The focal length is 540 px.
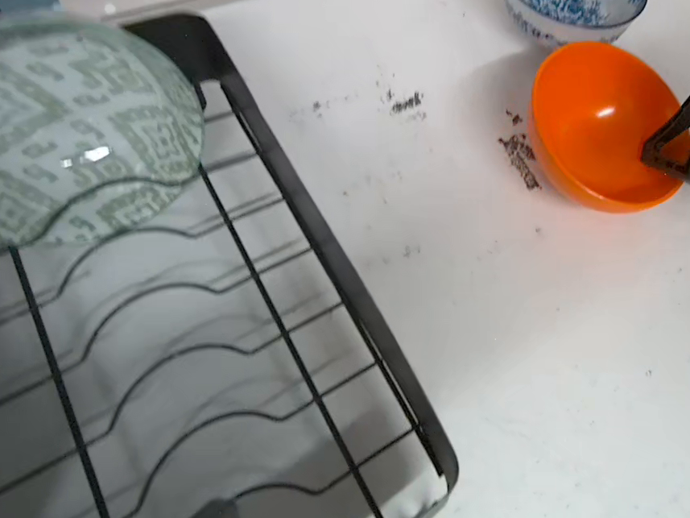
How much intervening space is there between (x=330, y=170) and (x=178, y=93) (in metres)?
0.096

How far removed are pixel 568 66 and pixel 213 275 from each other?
0.832ft

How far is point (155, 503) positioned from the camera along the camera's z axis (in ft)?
0.945

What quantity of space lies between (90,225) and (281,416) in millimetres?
139

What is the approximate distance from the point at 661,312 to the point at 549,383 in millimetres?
89

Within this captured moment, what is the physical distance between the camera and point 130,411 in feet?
1.008

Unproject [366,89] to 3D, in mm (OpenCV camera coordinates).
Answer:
(18, -116, 401)

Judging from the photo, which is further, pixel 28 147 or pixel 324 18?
pixel 324 18

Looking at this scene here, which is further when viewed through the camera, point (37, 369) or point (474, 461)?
point (37, 369)

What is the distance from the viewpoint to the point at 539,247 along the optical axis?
334mm

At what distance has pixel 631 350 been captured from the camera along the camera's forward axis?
0.299 m

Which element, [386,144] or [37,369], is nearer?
[37,369]

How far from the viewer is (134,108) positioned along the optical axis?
1.131 ft

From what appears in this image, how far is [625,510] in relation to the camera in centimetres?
26.3

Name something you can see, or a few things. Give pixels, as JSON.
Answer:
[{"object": "dish rack", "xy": [441, 460]}]

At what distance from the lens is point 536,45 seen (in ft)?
1.372

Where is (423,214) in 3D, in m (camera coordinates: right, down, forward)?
(0.052, -0.027, 0.351)

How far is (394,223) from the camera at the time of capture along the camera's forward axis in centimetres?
34.9
